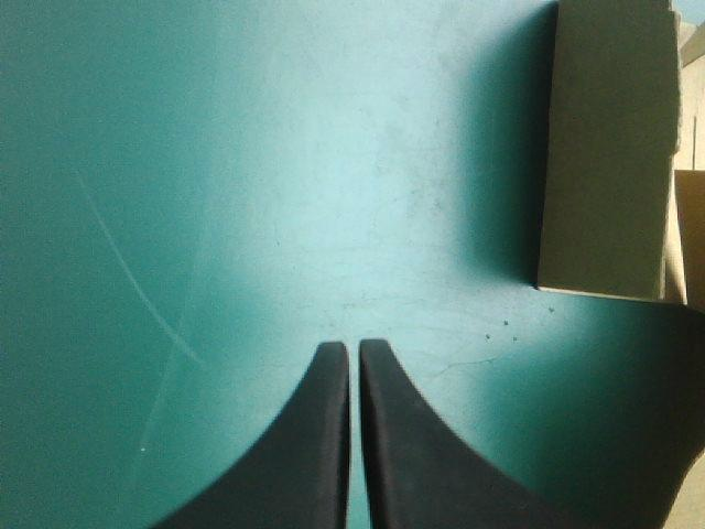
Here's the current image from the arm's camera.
Operator: Depth to the surface at (277, 342), please. Roughly is fine.
Robot: Approx. 0.28 m.
Operator: How far away does the surface at (256, 293) sit from the point where this was shot? Roughly is fine.
Robot: Approx. 0.28 m.
Operator: Estimate the distance from the camera to the surface at (54, 463). Roughly is fine.
Robot: Approx. 0.25 m.
Operator: Would you say the surface at (491, 62) or the surface at (67, 450) is farther from the camera?
Robot: The surface at (491, 62).
Operator: Is the surface at (659, 365) more than 0.1 m from where the picture was taken?
Robot: Yes.
Operator: distance from camera to the surface at (357, 214)? Roughly is fine.
Robot: Approx. 0.29 m.
